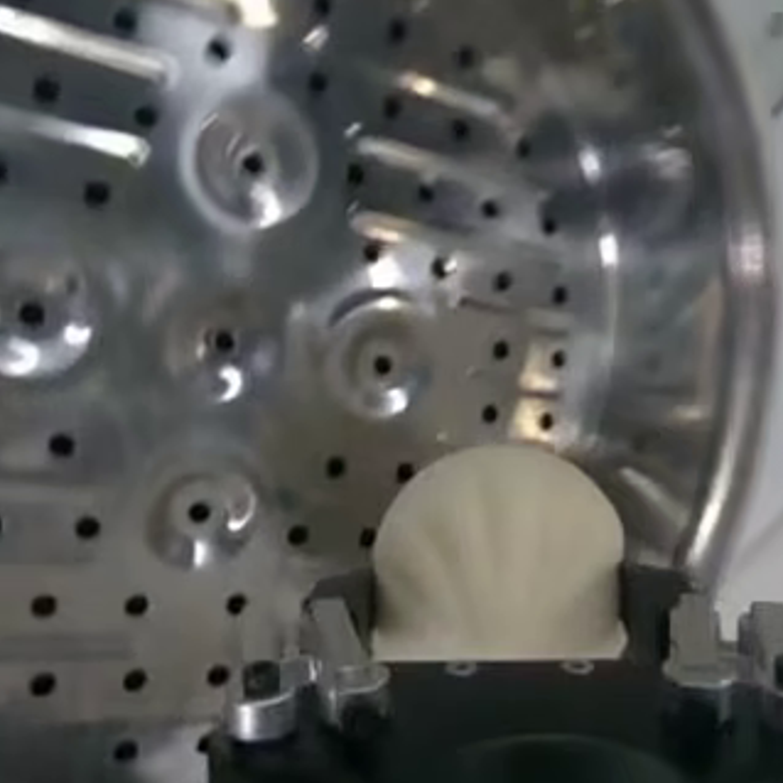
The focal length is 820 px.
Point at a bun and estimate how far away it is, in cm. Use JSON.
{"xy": [494, 546], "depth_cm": 22.7}
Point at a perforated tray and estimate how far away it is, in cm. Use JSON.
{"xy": [42, 305], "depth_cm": 21.7}
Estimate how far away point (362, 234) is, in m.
0.257
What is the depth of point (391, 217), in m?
0.262
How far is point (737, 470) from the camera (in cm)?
25.7
